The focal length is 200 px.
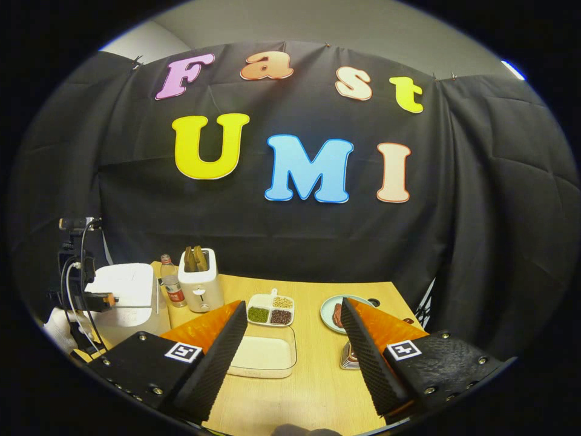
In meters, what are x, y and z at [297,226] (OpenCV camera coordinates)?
(0.029, 0.041, 0.799)

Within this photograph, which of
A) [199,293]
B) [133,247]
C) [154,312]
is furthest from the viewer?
[133,247]

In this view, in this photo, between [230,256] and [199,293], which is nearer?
[199,293]

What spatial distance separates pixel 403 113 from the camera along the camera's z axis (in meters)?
0.68

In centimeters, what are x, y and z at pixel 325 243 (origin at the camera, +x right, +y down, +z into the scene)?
(15.0, 12.5, 82.0)

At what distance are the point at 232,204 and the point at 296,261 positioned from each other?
1.275 feet

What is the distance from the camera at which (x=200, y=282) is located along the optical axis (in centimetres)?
47.0

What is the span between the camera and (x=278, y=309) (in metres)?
0.57

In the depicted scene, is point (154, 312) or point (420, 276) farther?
point (420, 276)

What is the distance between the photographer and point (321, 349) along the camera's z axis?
0.42 m

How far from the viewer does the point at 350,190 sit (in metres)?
0.77

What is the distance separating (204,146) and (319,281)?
844 millimetres

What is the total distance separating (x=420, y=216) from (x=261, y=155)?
78.3cm

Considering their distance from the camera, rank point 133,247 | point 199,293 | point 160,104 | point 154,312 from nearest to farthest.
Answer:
point 154,312 < point 199,293 < point 160,104 < point 133,247

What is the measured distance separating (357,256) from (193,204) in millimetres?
767

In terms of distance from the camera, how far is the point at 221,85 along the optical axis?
0.60 metres

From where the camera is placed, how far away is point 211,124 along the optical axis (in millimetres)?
653

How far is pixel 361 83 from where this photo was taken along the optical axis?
64.4 cm

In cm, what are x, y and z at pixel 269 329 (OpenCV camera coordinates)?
(-6.5, 37.4, 48.7)

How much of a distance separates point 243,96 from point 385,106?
0.63m

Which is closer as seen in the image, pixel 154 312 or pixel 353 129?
pixel 154 312

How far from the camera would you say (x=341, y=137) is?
0.71 meters

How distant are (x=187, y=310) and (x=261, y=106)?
88.4 centimetres
